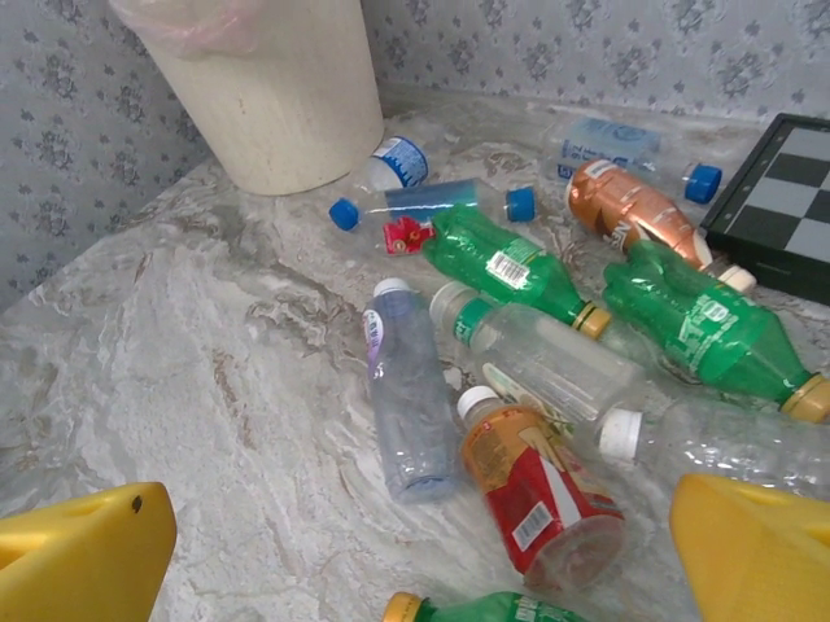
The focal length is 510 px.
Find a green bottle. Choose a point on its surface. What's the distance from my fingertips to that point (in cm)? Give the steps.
Where the fingertips would meet: at (422, 503), depth ≈ 9.3 cm
Green bottle: at (710, 329), depth ≈ 31.6 cm
Forward = object depth - fingertip depth = 31.6 - 9.3 = 22.3 cm
Right of the fingertips ≈ 18.4 cm
Down from the fingertips ≈ -2.4 cm
Total distance = √(forward² + right² + down²) = √(22.3² + 18.4² + (-2.4)²) = 29.0 cm
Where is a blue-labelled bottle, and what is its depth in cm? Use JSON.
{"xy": [419, 437], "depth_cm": 31.2}
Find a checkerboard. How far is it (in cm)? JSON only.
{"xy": [768, 219], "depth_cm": 38.5}
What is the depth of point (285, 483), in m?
0.367
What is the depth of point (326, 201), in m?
0.599
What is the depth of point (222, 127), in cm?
56.0
